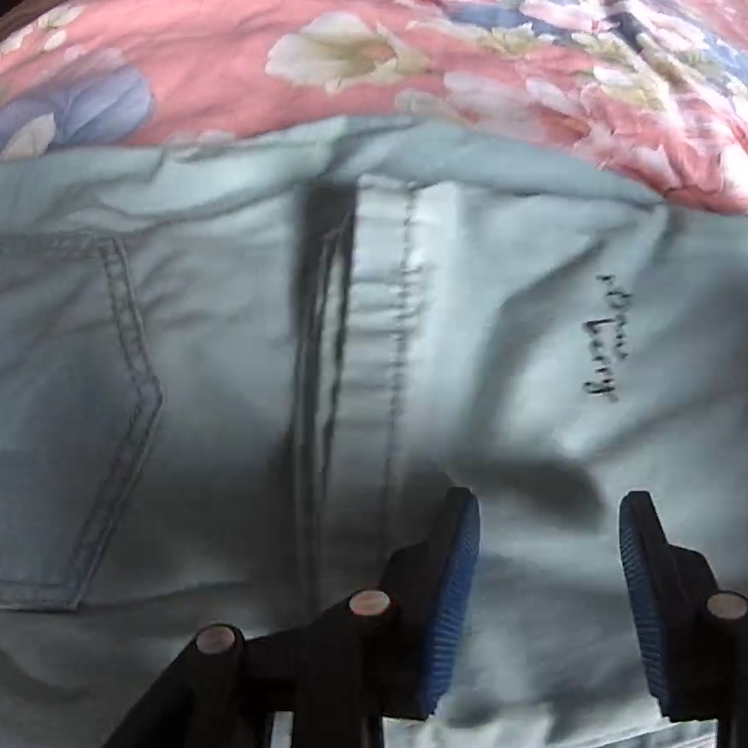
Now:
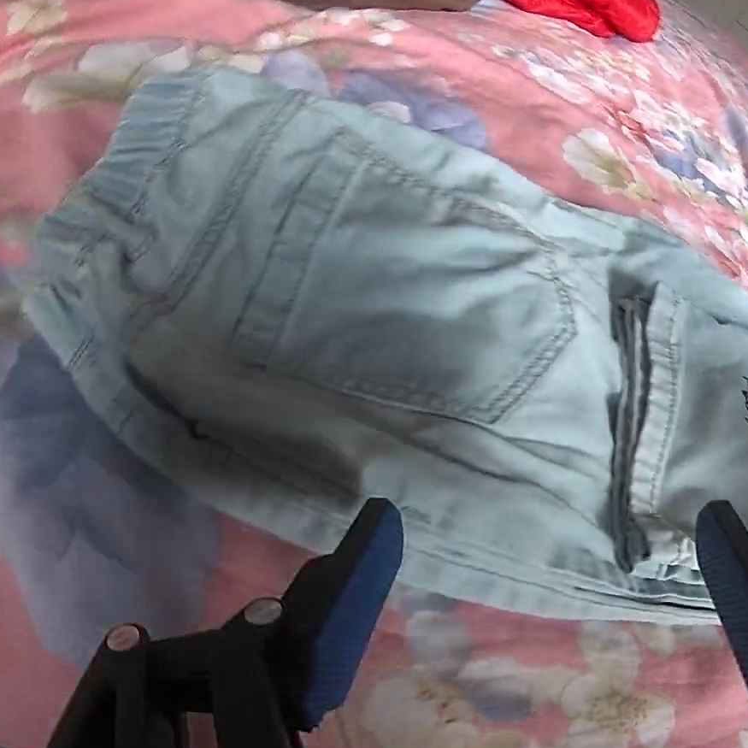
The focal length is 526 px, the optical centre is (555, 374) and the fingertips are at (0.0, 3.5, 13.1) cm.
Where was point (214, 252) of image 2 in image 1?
out of view
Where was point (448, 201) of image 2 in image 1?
out of view
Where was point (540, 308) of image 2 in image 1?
[100, 381]
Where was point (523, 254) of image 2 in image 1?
[71, 295]
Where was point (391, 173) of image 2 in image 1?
out of view
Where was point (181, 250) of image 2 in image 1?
out of view
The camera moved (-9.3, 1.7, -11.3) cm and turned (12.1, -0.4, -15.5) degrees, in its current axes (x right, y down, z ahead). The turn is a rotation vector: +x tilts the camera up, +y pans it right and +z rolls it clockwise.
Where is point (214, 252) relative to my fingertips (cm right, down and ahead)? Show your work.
Match in image 1: out of view, so can't triangulate
Depth by eye ≈ 13.5 cm
Right of the camera ≈ -10.6 cm
Down from the camera ≈ -3.8 cm
Offset = (right, down, depth) - fingertips = (-10.6, -3.8, 13.5) - (0.0, 3.5, 13.1) = (-10.6, -7.3, 0.4) cm
Between the fingers? no
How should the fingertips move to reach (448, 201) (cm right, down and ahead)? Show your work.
Match in image 1: out of view, so can't triangulate
Depth by eye ≈ 19.8 cm
Right of the camera ≈ -4.3 cm
Down from the camera ≈ -6.9 cm
Offset = (right, down, depth) - fingertips = (-4.3, -6.9, 19.8) - (0.0, 3.5, 13.1) = (-4.3, -10.4, 6.7) cm
Between the fingers? no
